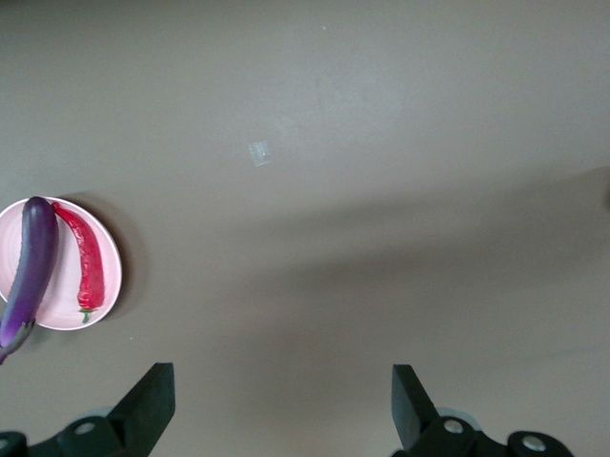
The spot at pixel column 208, row 367 and the spot at pixel column 471, row 169 differ in depth, and the closer of them is the spot at pixel column 471, row 169.
The z-distance from the camera to the spot at pixel column 470, row 157 is 46.8cm.
The camera sees the spot at pixel column 440, row 284 at a depth of 50.7cm.
The distance from the spot at pixel column 582, row 337 to the spot at pixel column 269, row 424 is 47.4cm.
The range from the camera to the spot at pixel column 582, row 337 is 50.7cm.
The spot at pixel column 577, row 168 appears at a camera distance of 46.0cm.
The distance from the camera to the spot at pixel column 269, row 424 comes out to 58.0cm.
